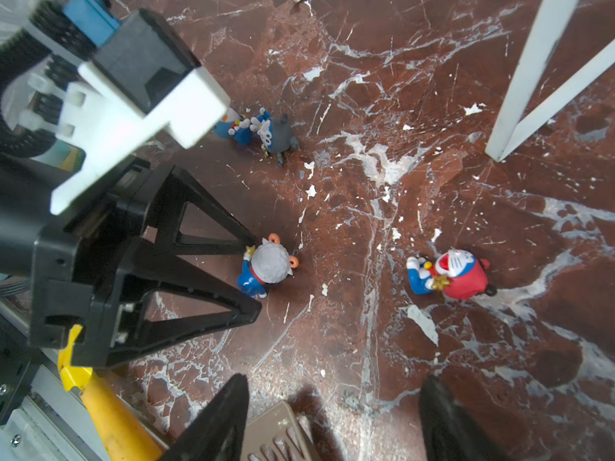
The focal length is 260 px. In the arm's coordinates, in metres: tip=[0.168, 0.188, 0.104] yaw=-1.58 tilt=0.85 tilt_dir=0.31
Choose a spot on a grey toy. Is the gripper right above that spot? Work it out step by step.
Grey toy: pixel (279, 134)
Spot straight below the gripper: (375, 359)
Gap right in the picture: about -0.069 m
Gap up in the picture: about 0.171 m
Picture right, in the arm's axes = (cos(yaw), sin(yaw)) = (cos(-1.58), sin(-1.58)) = (-0.009, -1.000)
Picture up, in the arm's axes = (-sin(yaw), cos(yaw)) = (1.000, -0.009)
Move = gap right * picture right + gap up * picture up = -0.069 * (-0.009, -1.000) + 0.171 * (1.000, -0.009) = (0.172, 0.067) m
Target = tip + move = (0.168, 0.188) + (0.172, 0.067) = (0.340, 0.255) m
Length of the move = sqrt(0.172^2 + 0.067^2) = 0.185 m
Lined up (within 0.02 m)? 0.185 >= 0.02, so no
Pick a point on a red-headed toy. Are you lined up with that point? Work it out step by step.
Red-headed toy: pixel (456, 273)
Spot straight below the gripper: (375, 359)
Gap right in the picture: about 0.056 m
Gap up in the picture: about 0.046 m
Picture right, in the arm's axes = (cos(yaw), sin(yaw)) = (cos(-1.58), sin(-1.58)) = (-0.009, -1.000)
Picture up, in the arm's axes = (-sin(yaw), cos(yaw)) = (1.000, -0.009)
Move = gap right * picture right + gap up * picture up = 0.056 * (-0.009, -1.000) + 0.046 * (1.000, -0.009) = (0.045, -0.056) m
Target = tip + move = (0.168, 0.188) + (0.045, -0.056) = (0.213, 0.132) m
Length of the move = sqrt(0.045^2 + (-0.056)^2) = 0.072 m
Lined up (within 0.02 m)? 0.072 >= 0.02, so no
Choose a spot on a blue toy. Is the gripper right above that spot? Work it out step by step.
Blue toy: pixel (240, 126)
Spot straight below the gripper: (375, 359)
Gap right in the picture: about -0.113 m
Gap up in the picture: about 0.193 m
Picture right, in the arm's axes = (cos(yaw), sin(yaw)) = (cos(-1.58), sin(-1.58)) = (-0.009, -1.000)
Picture up, in the arm's axes = (-sin(yaw), cos(yaw)) = (1.000, -0.009)
Move = gap right * picture right + gap up * picture up = -0.113 * (-0.009, -1.000) + 0.193 * (1.000, -0.009) = (0.194, 0.111) m
Target = tip + move = (0.168, 0.188) + (0.194, 0.111) = (0.362, 0.299) m
Length of the move = sqrt(0.194^2 + 0.111^2) = 0.224 m
Lined up (within 0.02 m)? 0.224 >= 0.02, so no
